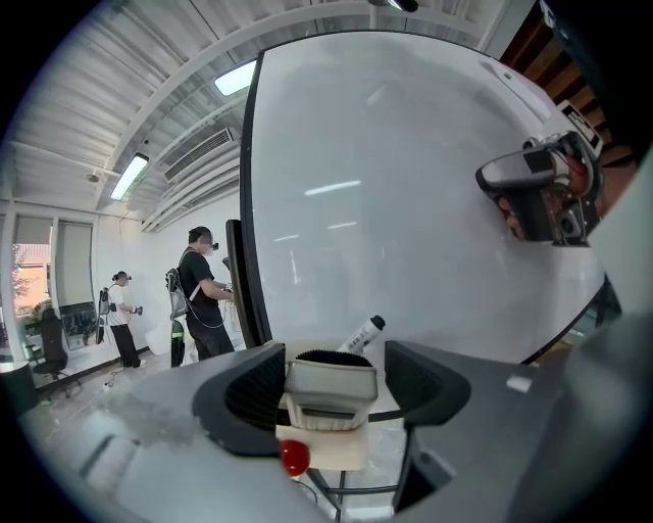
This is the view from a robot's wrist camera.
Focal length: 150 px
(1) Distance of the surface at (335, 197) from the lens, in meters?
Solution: 0.191 meters
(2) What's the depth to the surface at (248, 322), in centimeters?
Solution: 18.8 centimeters
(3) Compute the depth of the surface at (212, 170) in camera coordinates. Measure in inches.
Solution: 55.7 inches
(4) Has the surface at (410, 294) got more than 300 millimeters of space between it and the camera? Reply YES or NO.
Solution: NO
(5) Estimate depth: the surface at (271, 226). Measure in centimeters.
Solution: 19.4 centimeters
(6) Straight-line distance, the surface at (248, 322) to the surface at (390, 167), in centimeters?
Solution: 28.7 centimeters
